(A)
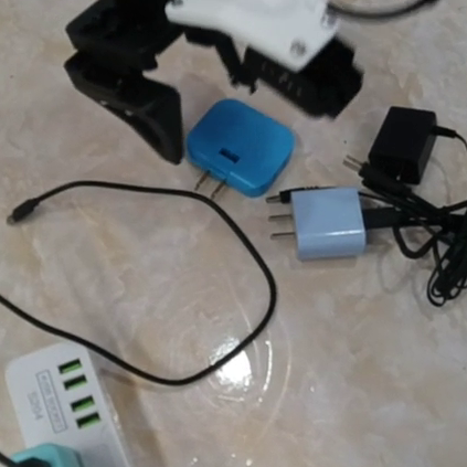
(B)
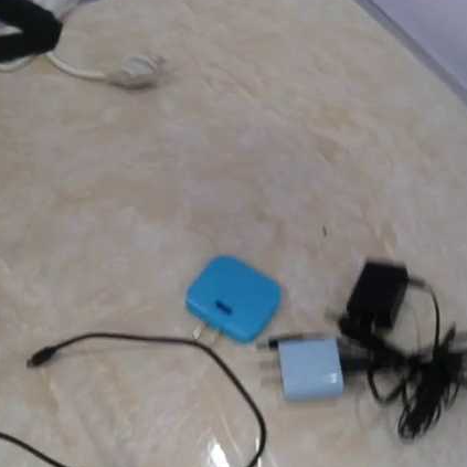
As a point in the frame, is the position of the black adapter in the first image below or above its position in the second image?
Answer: Above
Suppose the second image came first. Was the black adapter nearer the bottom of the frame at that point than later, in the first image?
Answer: Yes
